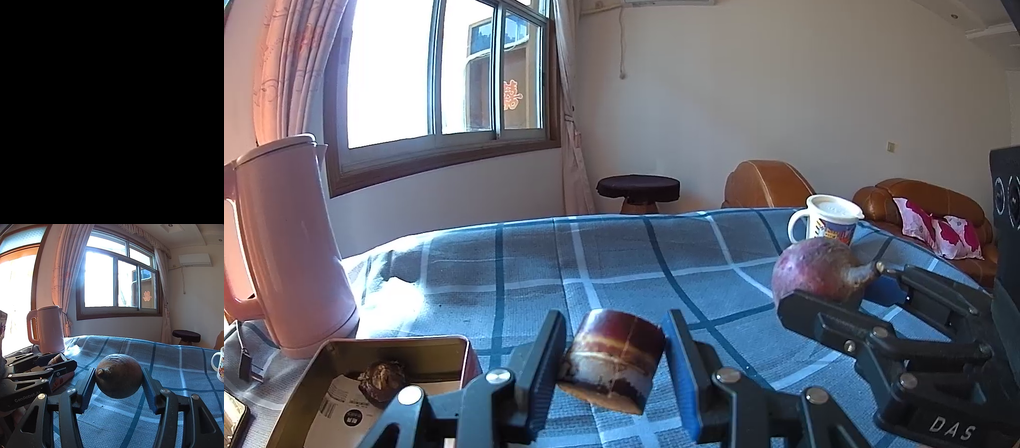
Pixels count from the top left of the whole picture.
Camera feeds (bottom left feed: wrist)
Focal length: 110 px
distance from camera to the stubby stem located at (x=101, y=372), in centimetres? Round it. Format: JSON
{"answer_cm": 9}
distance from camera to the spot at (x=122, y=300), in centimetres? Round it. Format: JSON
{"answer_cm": 165}
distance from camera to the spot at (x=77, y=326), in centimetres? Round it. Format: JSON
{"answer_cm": 121}
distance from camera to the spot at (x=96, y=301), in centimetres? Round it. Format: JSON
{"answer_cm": 139}
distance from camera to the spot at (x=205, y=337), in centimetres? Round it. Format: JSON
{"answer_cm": 158}
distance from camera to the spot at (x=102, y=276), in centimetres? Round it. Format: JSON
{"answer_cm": 135}
